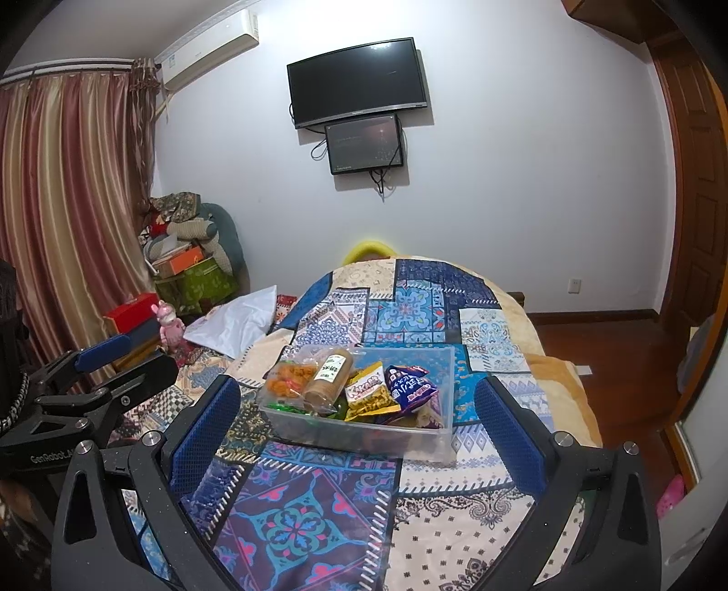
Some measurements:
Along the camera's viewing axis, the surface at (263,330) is 1.052 m out.
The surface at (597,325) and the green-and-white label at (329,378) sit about 1.918 m from each other.
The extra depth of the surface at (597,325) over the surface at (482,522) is 1.139 m.
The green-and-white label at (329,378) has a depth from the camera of 0.340 m.
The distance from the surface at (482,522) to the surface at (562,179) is 1.624 m.
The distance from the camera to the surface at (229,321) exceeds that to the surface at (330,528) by 0.853 m.
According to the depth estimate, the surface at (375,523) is 0.239 m from the camera.
